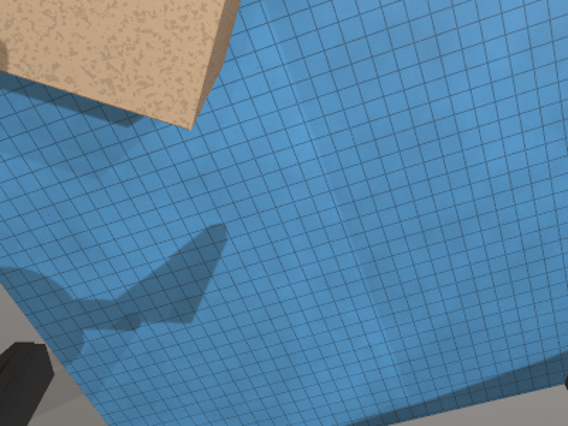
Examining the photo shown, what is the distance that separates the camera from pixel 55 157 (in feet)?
1.049

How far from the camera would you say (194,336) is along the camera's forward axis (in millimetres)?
382

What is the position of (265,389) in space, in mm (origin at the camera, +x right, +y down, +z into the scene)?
(-13, 126, 405)

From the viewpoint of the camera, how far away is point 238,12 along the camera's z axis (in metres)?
0.276

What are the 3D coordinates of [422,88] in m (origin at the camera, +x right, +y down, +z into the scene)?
(0.073, -0.066, 0.291)

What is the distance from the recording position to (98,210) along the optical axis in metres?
0.336

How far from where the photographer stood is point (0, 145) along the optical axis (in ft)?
1.041

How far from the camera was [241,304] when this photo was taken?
1.205 feet

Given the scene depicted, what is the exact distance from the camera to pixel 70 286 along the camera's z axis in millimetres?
365

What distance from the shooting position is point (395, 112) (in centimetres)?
29.8

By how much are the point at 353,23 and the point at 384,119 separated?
0.177ft

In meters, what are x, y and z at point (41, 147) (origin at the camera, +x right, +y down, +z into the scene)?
(-0.133, -0.036, 0.317)

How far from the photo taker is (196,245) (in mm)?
346
